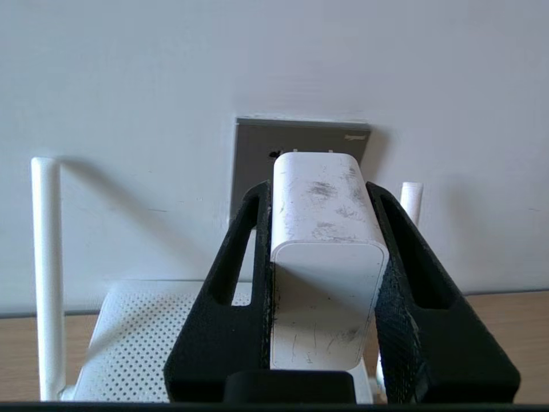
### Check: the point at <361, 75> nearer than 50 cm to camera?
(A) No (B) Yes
B

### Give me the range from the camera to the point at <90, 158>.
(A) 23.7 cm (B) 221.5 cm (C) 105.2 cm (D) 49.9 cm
A

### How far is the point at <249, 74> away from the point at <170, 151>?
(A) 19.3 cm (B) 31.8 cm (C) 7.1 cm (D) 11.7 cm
C

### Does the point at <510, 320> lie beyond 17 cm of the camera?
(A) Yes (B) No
A

